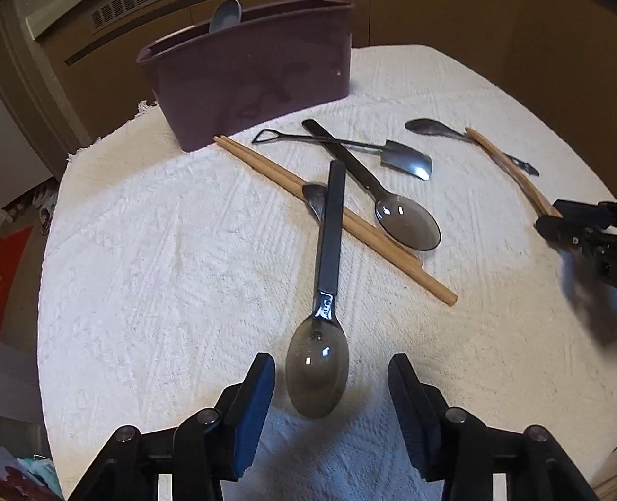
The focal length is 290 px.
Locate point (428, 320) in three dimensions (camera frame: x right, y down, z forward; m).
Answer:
(0.065, 0.037, 0.146)

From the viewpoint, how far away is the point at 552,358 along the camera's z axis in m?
0.12

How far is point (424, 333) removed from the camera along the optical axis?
14.2cm

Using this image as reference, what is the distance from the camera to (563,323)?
0.13 metres

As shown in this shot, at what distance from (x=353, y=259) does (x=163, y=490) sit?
0.583 ft

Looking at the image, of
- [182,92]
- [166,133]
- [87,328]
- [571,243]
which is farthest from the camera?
[166,133]

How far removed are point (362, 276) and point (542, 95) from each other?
2.592ft

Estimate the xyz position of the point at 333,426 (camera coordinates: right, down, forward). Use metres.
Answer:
(0.011, 0.085, 0.122)

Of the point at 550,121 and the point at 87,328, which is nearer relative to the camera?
the point at 87,328

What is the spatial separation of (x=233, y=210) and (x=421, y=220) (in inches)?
5.01

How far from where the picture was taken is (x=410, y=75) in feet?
0.99

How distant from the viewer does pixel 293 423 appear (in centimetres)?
12.5

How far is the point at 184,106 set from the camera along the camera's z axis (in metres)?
0.21

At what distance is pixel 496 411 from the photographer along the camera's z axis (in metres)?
0.11

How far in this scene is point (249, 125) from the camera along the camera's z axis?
0.836 feet

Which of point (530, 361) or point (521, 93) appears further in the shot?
point (521, 93)

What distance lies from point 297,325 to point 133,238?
0.15 meters

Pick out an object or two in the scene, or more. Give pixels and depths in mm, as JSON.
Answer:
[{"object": "dark smoky spoon", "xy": [318, 375], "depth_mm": 121}, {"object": "small shovel-shaped spoon", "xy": [401, 159], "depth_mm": 208}, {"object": "purple utensil holder", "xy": [249, 72], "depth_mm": 210}, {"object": "cloth", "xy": [169, 271], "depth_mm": 180}]
